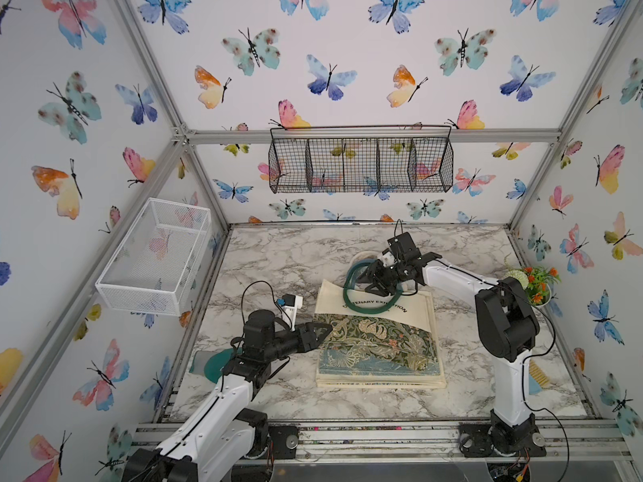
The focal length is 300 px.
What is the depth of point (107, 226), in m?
0.71
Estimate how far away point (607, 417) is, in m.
0.81
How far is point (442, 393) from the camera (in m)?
0.83
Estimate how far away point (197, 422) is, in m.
0.48
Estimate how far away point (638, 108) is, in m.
0.71
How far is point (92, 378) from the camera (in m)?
0.66
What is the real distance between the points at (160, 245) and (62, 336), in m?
0.42
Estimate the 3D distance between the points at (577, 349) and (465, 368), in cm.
36.5
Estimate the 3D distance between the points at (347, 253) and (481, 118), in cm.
62.9
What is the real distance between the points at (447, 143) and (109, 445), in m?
1.18
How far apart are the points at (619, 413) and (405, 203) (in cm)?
89.2
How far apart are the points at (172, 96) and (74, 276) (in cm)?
57.8
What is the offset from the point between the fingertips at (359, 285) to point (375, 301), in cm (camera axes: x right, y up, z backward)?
4.8, -4.9, 1.4
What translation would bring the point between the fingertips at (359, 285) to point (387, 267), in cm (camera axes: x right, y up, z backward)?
7.8, 5.8, 7.7
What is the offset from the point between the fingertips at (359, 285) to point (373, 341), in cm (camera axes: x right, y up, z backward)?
3.4, -12.5, 17.0
